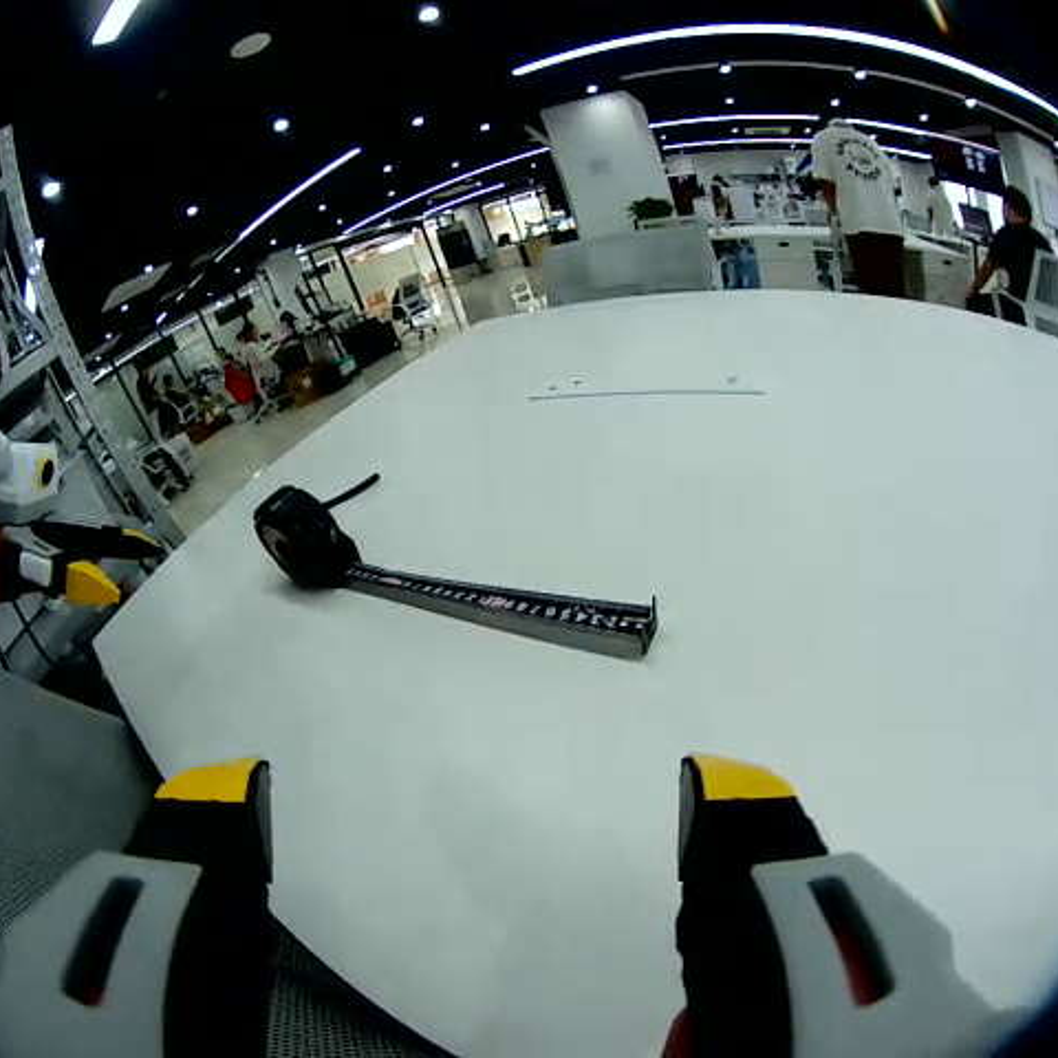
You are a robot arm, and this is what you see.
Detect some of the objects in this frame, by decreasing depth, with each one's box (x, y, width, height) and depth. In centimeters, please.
1. white office chair: [390, 273, 49, 69]; 515.2 cm
2. white pillar: [454, 203, 42, 64]; 514.7 cm
3. white pillar: [260, 249, 49, 73]; 506.7 cm
4. white office chair: [249, 364, 42, 61]; 474.9 cm
5. white office chair: [139, 443, 53, 57]; 381.2 cm
6. gray mesh chair: [544, 223, 175, 83]; 91.2 cm
7. black tape measure: [253, 487, 404, 170]; 36.7 cm

